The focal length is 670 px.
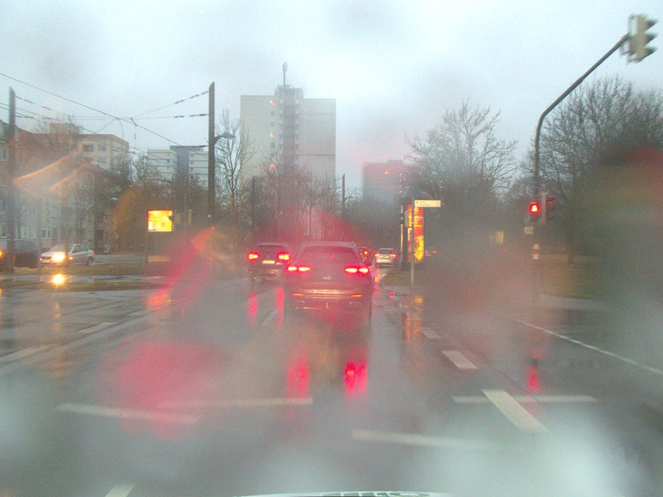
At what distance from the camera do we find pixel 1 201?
2933cm

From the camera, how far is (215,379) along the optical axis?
774 centimetres

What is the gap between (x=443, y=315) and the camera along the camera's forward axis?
2591cm

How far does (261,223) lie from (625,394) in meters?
7.68

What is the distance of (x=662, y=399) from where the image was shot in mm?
6207

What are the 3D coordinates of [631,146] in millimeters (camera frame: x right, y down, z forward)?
(15777, -5103, 34908)

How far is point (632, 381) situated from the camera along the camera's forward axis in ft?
25.5

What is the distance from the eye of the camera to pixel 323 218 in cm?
1308

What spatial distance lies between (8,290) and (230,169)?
15955 millimetres

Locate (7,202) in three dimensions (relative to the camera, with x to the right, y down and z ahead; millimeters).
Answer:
(-14184, -1933, 29463)

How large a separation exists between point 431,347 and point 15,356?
1885 cm

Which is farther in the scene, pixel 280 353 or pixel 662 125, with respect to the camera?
pixel 662 125

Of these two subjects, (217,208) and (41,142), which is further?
(41,142)

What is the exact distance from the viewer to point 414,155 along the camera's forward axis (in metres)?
26.3

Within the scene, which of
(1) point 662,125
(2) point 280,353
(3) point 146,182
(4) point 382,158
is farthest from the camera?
(3) point 146,182

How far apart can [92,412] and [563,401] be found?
15.1 feet

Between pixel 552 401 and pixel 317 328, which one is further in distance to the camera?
pixel 317 328

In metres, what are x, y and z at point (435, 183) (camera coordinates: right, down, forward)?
(4.04, -2.42, 25.98)

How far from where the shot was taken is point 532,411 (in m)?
6.35

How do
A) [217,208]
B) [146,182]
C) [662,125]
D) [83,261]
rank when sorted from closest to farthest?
[217,208], [662,125], [83,261], [146,182]

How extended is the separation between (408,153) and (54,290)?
1356 cm

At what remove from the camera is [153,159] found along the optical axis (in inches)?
1841

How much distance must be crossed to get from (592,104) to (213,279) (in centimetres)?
2843
